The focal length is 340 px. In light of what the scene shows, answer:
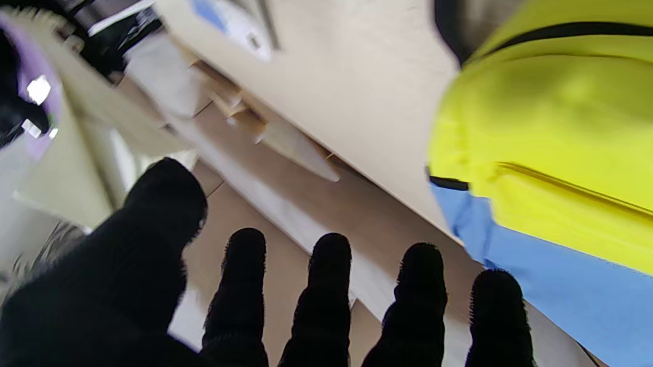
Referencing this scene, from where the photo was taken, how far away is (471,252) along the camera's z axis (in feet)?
1.189

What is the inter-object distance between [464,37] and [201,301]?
55.3 cm

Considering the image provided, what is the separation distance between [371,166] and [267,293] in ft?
0.927

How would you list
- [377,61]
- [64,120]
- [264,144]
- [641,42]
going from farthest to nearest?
[264,144], [377,61], [64,120], [641,42]

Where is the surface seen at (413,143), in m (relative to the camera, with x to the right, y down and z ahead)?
(0.104, -0.048, 0.406)

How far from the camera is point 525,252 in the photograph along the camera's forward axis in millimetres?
295

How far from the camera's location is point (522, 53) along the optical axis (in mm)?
170

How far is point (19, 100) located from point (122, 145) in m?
0.147

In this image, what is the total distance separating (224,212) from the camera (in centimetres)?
69.1

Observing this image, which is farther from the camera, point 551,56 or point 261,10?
point 261,10

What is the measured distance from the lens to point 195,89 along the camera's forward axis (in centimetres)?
90.1

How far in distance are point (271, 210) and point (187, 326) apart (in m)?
0.251

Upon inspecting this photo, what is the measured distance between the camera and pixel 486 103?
20.6cm

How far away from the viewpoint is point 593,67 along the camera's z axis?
149 millimetres

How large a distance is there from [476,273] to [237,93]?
0.668 meters

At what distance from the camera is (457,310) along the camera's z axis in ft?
1.648

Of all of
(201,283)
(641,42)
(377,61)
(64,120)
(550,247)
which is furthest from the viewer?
(201,283)

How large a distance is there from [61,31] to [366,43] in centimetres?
27.6

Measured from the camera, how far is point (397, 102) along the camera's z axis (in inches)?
14.58

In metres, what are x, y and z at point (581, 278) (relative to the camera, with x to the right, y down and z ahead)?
(0.198, 0.074, 0.263)

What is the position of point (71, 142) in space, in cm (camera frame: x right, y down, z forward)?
(-14.4, -2.3, 18.4)

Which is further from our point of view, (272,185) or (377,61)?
(272,185)

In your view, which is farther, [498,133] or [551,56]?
[498,133]
